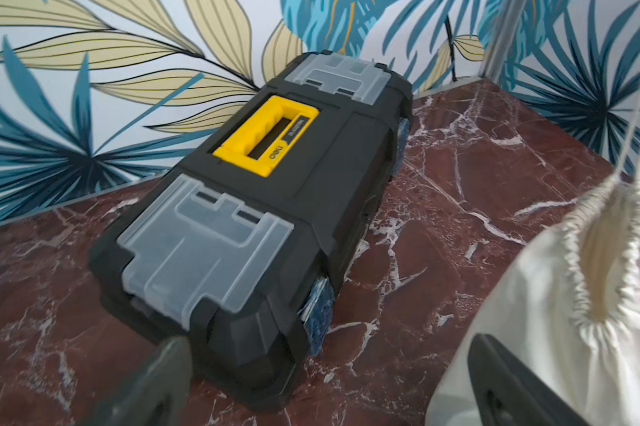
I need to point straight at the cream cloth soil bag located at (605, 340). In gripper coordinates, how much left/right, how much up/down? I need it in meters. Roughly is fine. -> It's 0.12 meters right and 0.04 meters down in the gripper's frame.
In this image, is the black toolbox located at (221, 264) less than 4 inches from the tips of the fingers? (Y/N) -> N.
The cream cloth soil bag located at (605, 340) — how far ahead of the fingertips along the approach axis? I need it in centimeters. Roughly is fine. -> It's 3 centimeters.
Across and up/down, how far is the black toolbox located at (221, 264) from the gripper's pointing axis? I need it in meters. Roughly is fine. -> To center the black toolbox located at (221, 264) on the tool axis, the gripper moves 0.08 meters left and 0.09 meters down.
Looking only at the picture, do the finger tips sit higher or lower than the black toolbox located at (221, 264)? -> The finger tips are lower in the picture.
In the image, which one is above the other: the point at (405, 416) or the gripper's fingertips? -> In the image, the gripper's fingertips are above the point at (405, 416).
